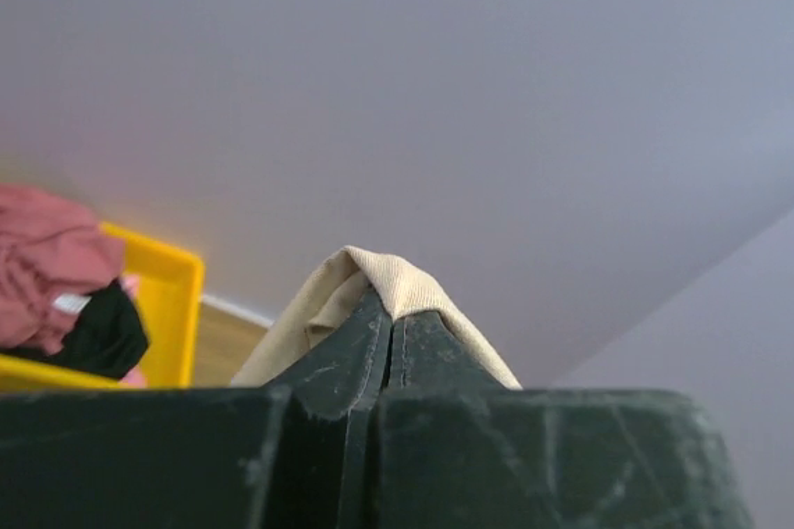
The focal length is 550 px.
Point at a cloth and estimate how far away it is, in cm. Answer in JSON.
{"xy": [42, 248], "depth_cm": 56.3}
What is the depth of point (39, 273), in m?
0.555
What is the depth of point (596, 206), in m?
0.821
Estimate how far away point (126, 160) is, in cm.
69.6
